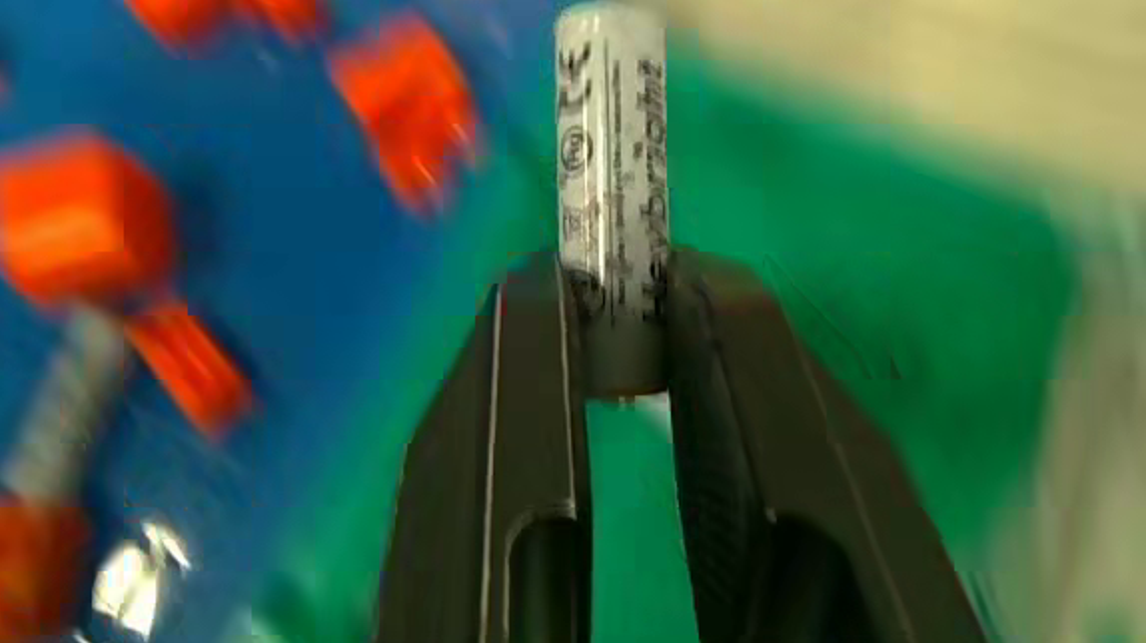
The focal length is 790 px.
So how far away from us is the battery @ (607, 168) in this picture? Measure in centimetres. 9.4 centimetres
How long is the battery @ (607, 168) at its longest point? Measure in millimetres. 49 millimetres
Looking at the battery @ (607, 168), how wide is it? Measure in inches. 0.5 inches
